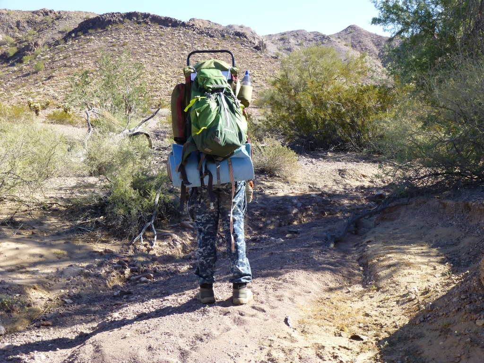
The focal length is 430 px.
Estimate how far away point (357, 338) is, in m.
2.959
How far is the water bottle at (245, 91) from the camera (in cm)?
343.6
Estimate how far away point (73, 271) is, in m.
4.809
